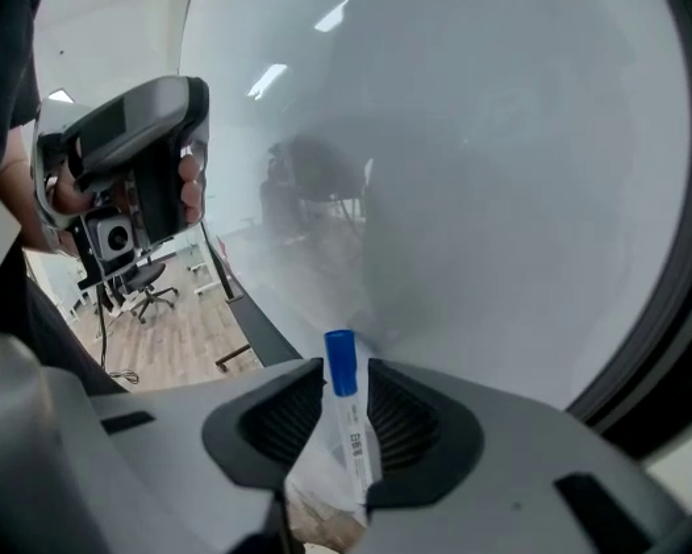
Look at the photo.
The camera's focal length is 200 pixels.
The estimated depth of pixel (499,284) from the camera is five centimetres.
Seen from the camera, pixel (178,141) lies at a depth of eight centimetres.
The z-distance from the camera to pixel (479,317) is six centimetres.
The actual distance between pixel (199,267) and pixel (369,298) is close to three hundred thirty-seven centimetres.
